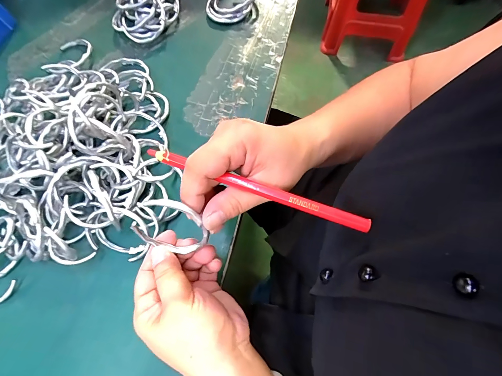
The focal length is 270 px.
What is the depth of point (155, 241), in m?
0.201
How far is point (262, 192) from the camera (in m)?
0.186
